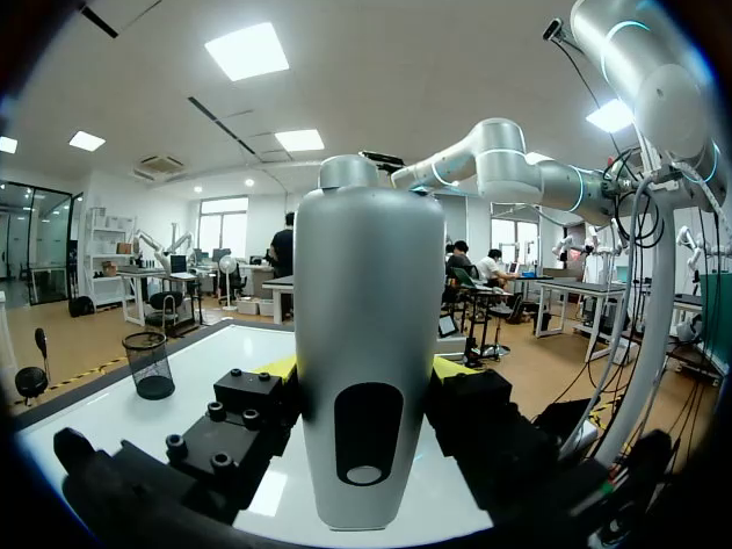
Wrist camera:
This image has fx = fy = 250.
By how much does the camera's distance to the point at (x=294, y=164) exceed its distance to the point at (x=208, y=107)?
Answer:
roughly 1.96 m
